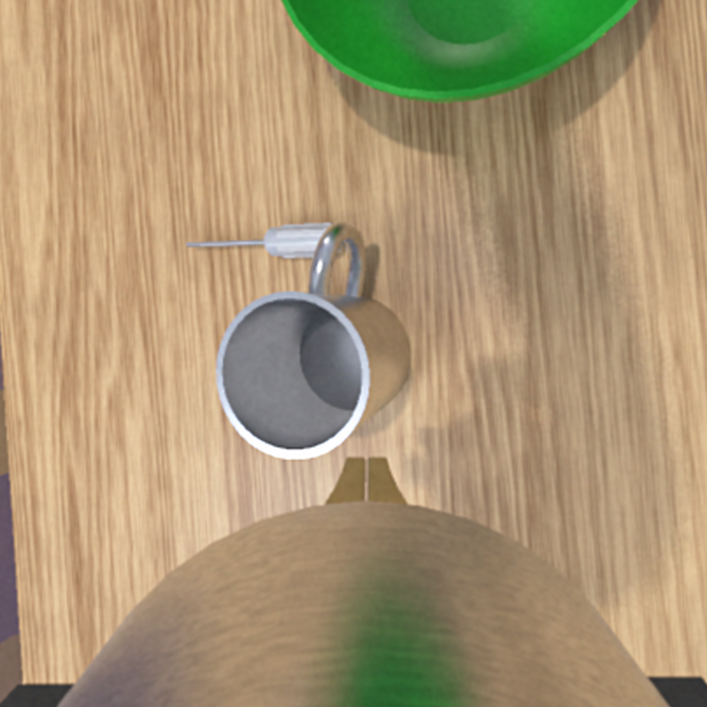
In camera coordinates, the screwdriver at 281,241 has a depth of 0.283m.
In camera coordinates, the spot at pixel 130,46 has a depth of 0.324m.
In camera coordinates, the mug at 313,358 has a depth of 0.299m.
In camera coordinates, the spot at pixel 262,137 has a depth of 0.300m.
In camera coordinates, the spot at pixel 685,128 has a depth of 0.228m.
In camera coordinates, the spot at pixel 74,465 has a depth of 0.369m.
